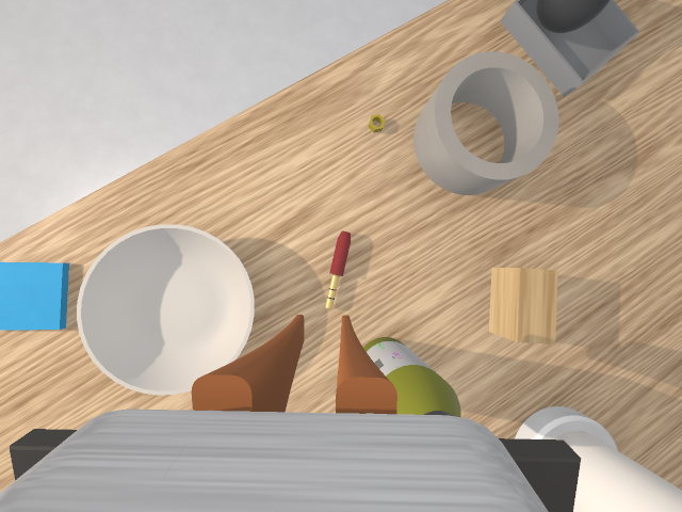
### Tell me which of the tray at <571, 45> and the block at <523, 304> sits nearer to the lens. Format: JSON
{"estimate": "block"}

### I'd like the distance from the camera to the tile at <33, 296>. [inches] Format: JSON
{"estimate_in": 9.1}

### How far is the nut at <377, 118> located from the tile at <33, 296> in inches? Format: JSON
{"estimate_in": 12.6}

